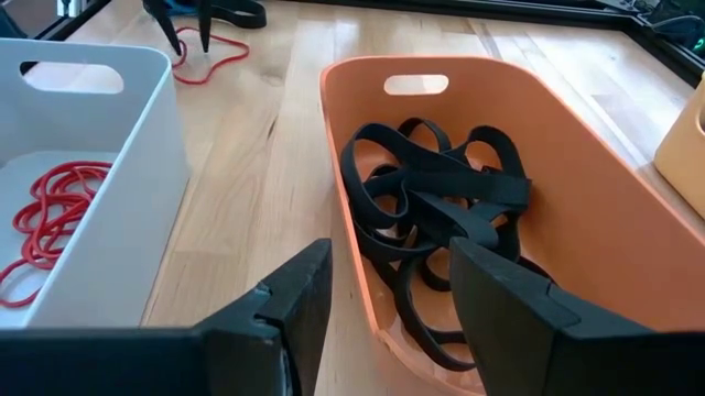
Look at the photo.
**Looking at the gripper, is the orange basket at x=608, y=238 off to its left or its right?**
right

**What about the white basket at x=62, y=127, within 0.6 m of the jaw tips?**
yes

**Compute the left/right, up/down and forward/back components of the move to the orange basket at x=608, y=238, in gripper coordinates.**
0.128 m right, 0.032 m down, 0.076 m forward

